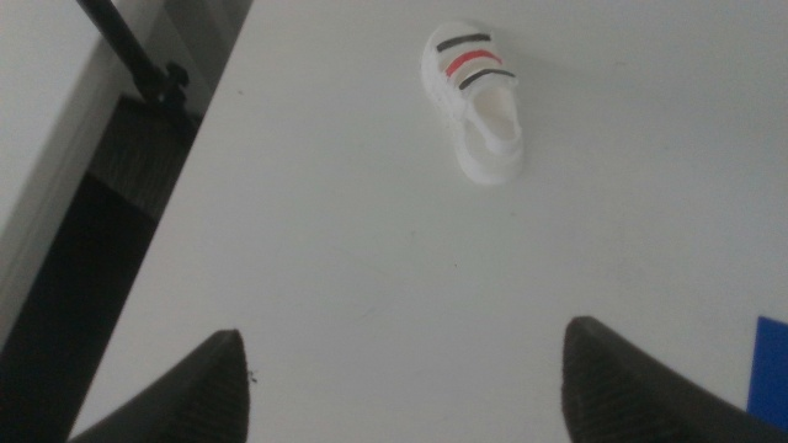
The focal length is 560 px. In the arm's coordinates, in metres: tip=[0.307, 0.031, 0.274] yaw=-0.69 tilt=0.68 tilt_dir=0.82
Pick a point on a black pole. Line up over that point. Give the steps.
Black pole: at (129, 49)
Spot straight below the gripper: (391, 380)
Error right in the picture ≈ -0.182 m
Error up in the picture ≈ 0.240 m
Picture right, in the arm's axes = (cos(yaw), sin(yaw)) = (cos(-0.69), sin(-0.69)) = (0.771, -0.637)
Picture up, in the arm's axes = (-sin(yaw), cos(yaw)) = (0.637, 0.771)
Move = error right * picture right + error up * picture up = -0.182 * (0.771, -0.637) + 0.240 * (0.637, 0.771) = (0.013, 0.301) m
Target = tip + move = (0.307, 0.031) + (0.013, 0.301) = (0.320, 0.332) m
Distance to move = sqrt(0.013^2 + 0.301^2) = 0.301 m
Lined up before moving (within 0.02 m)? 0.301 >= 0.02, so no
